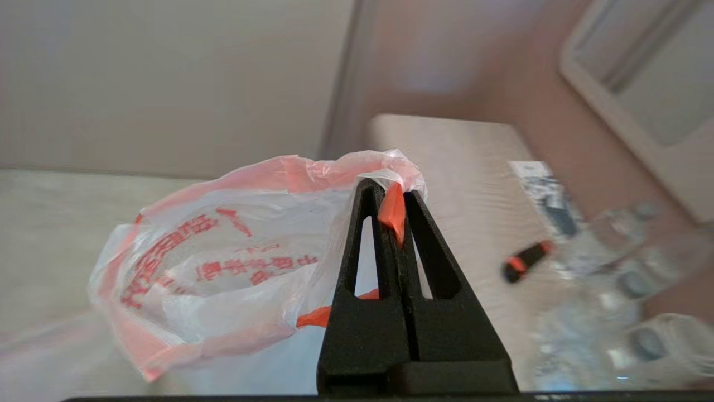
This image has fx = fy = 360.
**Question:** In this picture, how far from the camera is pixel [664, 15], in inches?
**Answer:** 23.1 inches.

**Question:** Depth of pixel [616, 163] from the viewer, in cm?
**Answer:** 68.0 centimetres.

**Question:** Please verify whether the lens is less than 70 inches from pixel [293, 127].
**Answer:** Yep.

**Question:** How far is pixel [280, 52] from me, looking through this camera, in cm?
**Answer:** 75.9 centimetres.

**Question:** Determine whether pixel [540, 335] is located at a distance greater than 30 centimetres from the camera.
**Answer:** Yep.

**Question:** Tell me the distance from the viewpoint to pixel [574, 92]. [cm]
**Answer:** 76.5 centimetres.

